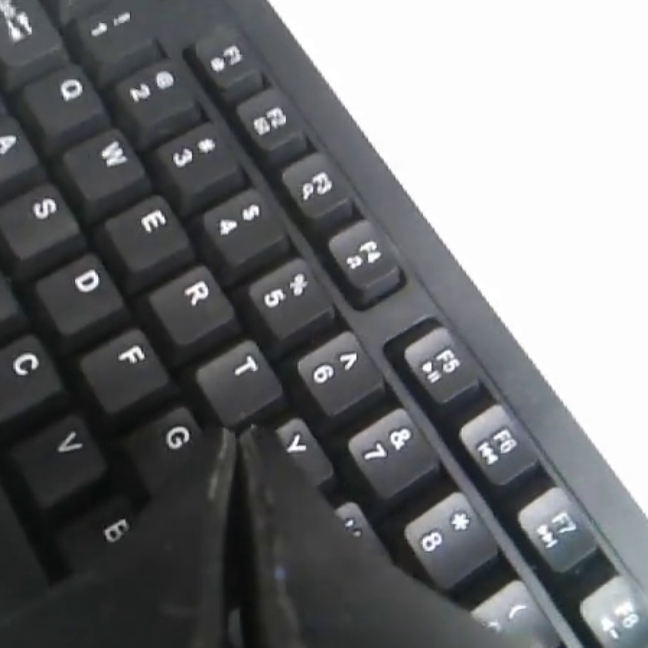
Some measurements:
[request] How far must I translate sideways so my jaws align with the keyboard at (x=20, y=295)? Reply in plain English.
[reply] The TCP must translate sideways to align with the keyboard at (x=20, y=295), by 4 cm left.
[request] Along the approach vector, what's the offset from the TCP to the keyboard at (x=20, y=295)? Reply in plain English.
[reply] For the fingertips to be even with the keyboard at (x=20, y=295), the arm must advance 4 cm.
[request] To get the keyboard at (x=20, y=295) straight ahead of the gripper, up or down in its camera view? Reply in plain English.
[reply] In the gripper's camera frame, the direction toward the keyboard at (x=20, y=295) is up.
